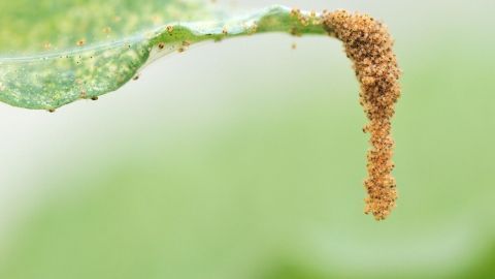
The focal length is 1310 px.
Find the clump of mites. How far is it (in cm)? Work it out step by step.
Pixel: (373, 99)
Opposite edges: (361, 14), (388, 213)
Span in the image = sqrt((388 - 361)^2 + (213 - 14)^2) = 201 px
Actual span: about 1.7 cm
Depth = focal length * actual span / span in the image = 1310 * 1.7 / 201 = 11.1 cm
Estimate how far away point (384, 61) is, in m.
0.111
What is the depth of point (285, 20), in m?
0.108
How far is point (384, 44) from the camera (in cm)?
11.1
